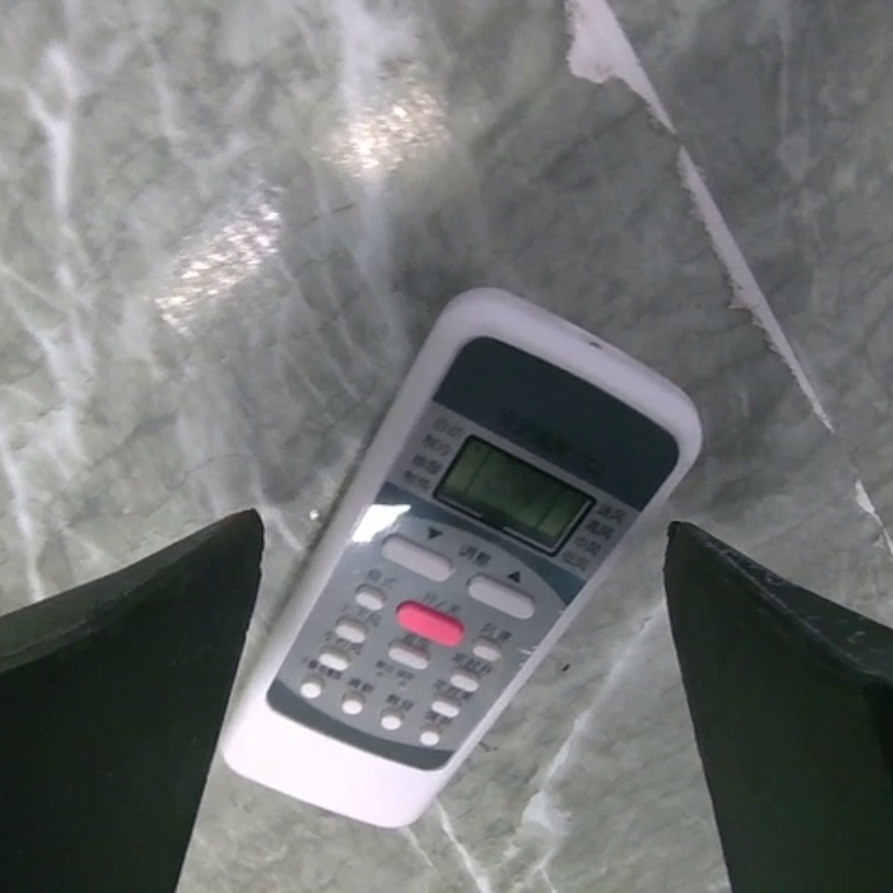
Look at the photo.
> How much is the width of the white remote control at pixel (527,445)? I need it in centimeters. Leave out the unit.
5.2
